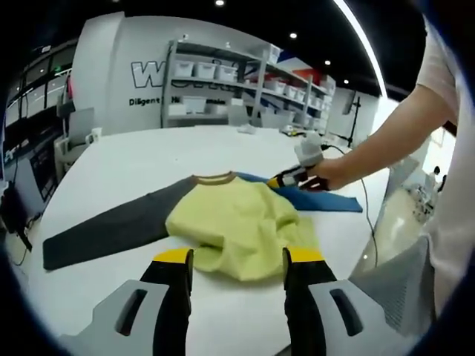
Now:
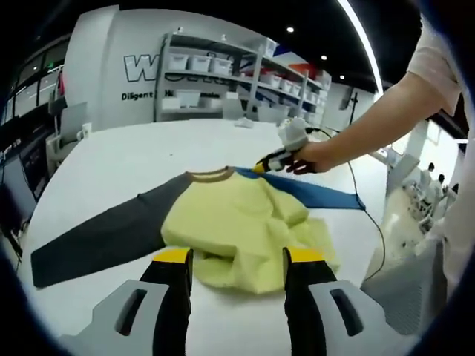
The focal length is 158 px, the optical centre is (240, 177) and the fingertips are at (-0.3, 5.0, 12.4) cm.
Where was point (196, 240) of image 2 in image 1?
[195, 232]
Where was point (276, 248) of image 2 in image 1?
[264, 243]
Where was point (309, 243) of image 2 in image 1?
[295, 241]
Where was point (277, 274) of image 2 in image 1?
[266, 266]
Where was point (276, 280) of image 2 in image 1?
[262, 269]
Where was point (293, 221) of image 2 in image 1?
[283, 221]
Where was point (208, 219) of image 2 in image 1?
[209, 216]
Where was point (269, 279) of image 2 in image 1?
[256, 268]
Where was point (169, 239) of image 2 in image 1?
[172, 230]
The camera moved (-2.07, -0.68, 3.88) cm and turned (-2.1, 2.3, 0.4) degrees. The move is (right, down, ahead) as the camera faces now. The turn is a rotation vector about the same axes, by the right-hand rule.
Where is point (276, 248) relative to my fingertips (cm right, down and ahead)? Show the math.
In image 1: (264, 243)
Lens distortion: too large to triangulate
Depth ≈ 22.2 cm
Right of the camera ≈ 5.5 cm
Down from the camera ≈ 10.9 cm
Offset = (right, down, depth) − fingertips = (5.5, 10.9, 22.2) − (-0.3, 5.0, 12.4) = (5.8, 5.9, 9.8) cm
Would the fingertips close on that exact spot? no
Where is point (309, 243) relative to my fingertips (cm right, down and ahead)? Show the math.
In image 1: (295, 241)
Lens distortion: too large to triangulate
Depth ≈ 24.5 cm
Right of the camera ≈ 12.4 cm
Down from the camera ≈ 11.8 cm
Offset = (right, down, depth) − fingertips = (12.4, 11.8, 24.5) − (-0.3, 5.0, 12.4) = (12.7, 6.8, 12.1) cm
Would the fingertips close on that exact spot? no
